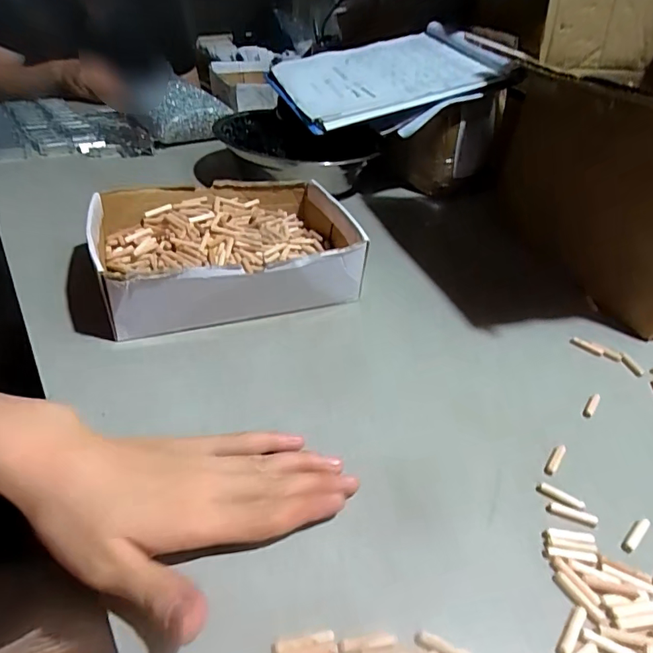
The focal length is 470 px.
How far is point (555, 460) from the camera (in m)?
0.347
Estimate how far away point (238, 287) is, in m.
0.455
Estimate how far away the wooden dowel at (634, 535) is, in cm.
30.7
